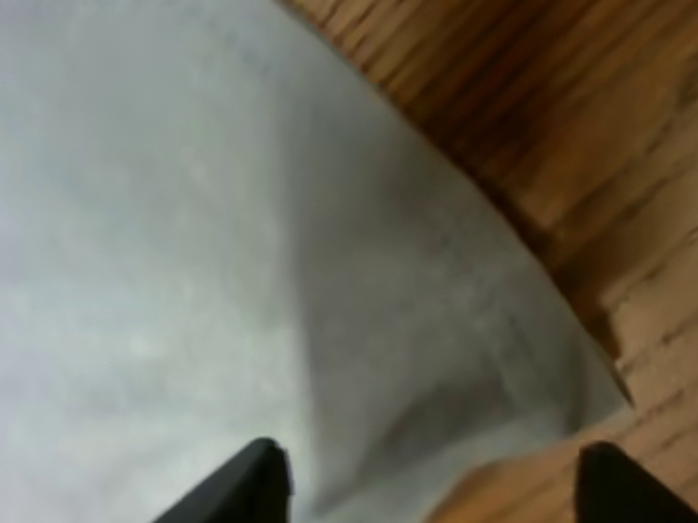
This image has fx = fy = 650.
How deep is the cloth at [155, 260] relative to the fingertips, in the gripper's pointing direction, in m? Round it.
0.03 meters ahead.
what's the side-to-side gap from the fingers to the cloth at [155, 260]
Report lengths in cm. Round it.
For the cloth at [155, 260]: 5 centimeters left.
